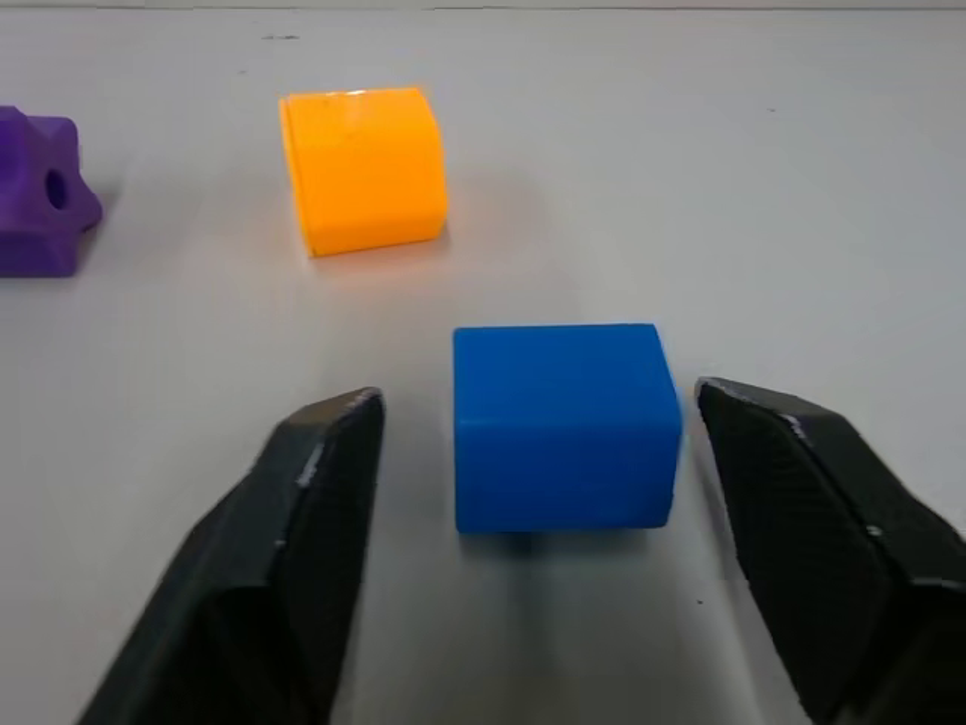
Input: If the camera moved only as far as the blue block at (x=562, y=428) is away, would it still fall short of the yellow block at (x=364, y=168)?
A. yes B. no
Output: A
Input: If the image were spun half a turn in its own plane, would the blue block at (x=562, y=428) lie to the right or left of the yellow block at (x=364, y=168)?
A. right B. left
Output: B
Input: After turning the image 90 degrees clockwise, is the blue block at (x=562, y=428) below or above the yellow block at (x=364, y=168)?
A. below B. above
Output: A
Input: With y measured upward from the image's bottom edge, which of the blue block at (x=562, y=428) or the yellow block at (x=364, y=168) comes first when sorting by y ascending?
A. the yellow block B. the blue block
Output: B
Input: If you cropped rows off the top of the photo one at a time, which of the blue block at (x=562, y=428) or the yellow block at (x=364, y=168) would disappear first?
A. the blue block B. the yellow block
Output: B
